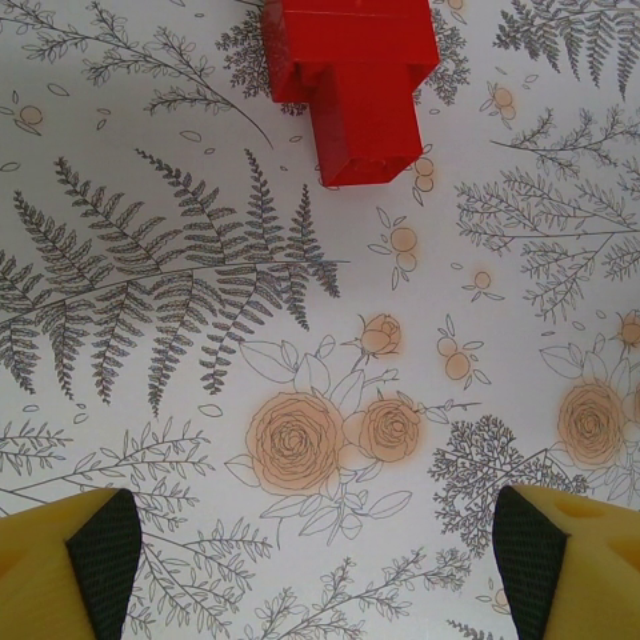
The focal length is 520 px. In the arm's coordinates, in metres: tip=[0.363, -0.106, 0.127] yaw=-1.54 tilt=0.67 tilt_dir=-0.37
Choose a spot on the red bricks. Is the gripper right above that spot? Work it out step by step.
Red bricks: pixel (347, 82)
Spot straight below the gripper: (228, 456)
Gap right in the picture: about 0.038 m
Gap up in the picture: about 0.140 m
Picture right, in the arm's axes = (cos(yaw), sin(yaw)) = (cos(-1.54), sin(-1.54)) = (0.031, -1.000)
Picture up, in the arm's axes = (-sin(yaw), cos(yaw)) = (1.000, 0.031)
Move = gap right * picture right + gap up * picture up = 0.038 * (0.031, -1.000) + 0.140 * (1.000, 0.031) = (0.141, -0.034) m
New position = tip + move = (0.363, -0.106) + (0.141, -0.034) = (0.504, -0.140) m
Length of the move = sqrt(0.141^2 + (-0.034)^2) = 0.145 m
Lined up (within 0.02 m)? 0.145 >= 0.02, so no
